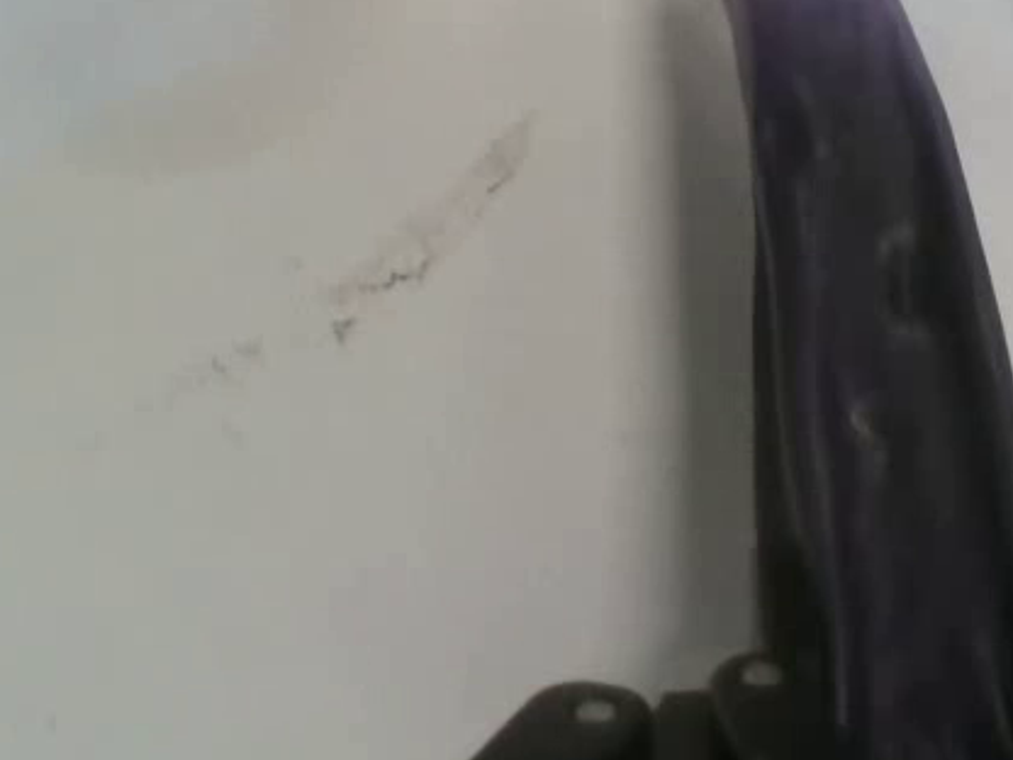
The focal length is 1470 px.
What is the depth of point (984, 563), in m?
0.158
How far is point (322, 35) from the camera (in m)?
0.261
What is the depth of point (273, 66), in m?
0.260
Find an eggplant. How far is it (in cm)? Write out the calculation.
Location: (897, 541)
Opposite edges: (756, 332), (993, 303)
Size in pixels = sqrt((993 - 756)^2 + (332 - 303)^2) = 239 px
Physical size: about 2.7 cm
Depth = focal length * physical size / size in pixels = 1470 * 2.7 / 239 = 16.6 cm
